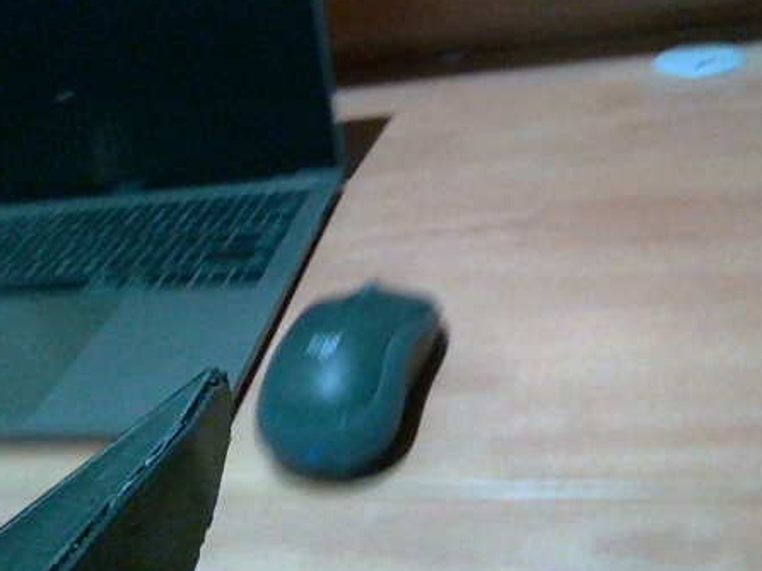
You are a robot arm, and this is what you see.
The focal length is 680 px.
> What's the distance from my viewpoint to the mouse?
Around 245 millimetres
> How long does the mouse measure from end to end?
Around 81 millimetres
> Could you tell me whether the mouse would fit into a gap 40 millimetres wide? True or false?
False
